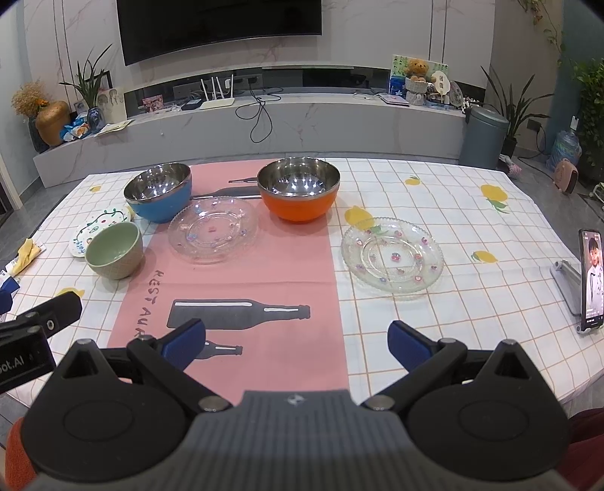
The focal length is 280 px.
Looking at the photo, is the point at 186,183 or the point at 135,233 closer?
the point at 135,233

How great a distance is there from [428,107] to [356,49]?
54.5cm

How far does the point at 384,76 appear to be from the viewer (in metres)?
1.46

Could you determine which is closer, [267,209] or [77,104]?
[267,209]

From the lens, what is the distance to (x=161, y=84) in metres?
1.43

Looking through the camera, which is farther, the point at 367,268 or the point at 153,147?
the point at 153,147

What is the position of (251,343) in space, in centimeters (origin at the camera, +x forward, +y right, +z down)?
(29.7, -5.0, 9.6)

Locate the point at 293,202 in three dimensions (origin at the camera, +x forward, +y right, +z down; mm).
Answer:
(387, -6, -72)

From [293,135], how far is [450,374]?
5.143 ft

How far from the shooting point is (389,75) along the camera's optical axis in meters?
1.43

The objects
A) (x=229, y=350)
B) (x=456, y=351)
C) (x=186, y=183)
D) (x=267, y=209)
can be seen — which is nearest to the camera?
(x=456, y=351)

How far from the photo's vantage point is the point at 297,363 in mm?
280

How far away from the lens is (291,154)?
1.55 meters

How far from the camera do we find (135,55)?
3.833 ft

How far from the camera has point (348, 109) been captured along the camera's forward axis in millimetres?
1369

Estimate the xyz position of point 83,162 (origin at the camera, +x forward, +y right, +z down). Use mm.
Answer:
(1476, -1496, -647)

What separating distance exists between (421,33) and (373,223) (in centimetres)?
161.4

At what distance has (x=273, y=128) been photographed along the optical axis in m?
1.44

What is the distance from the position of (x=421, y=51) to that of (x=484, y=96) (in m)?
0.58

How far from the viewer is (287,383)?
0.865ft

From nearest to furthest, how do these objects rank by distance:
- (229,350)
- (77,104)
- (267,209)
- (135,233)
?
(229,350)
(135,233)
(267,209)
(77,104)

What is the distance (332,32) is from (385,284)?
1.59 m

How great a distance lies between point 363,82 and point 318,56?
33.1cm
